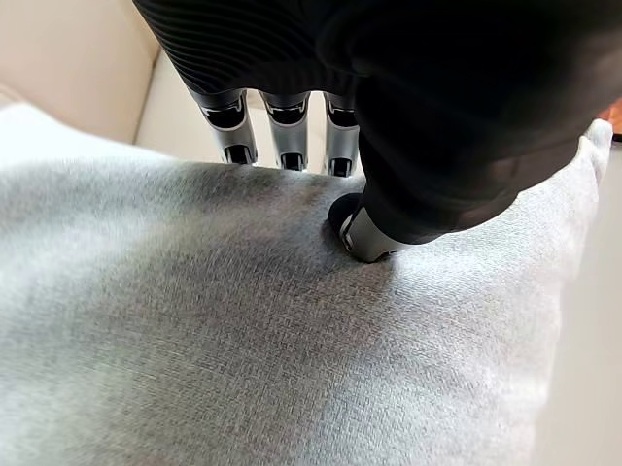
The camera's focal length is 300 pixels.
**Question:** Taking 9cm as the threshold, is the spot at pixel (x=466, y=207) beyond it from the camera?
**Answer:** no

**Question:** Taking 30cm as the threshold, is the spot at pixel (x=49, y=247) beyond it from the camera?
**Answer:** no

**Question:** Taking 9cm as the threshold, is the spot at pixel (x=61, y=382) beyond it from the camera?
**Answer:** yes

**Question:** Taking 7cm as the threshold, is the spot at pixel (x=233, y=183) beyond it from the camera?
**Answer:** yes

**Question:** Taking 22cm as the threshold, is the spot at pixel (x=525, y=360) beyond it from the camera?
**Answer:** no

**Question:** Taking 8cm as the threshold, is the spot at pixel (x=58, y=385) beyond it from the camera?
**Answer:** yes

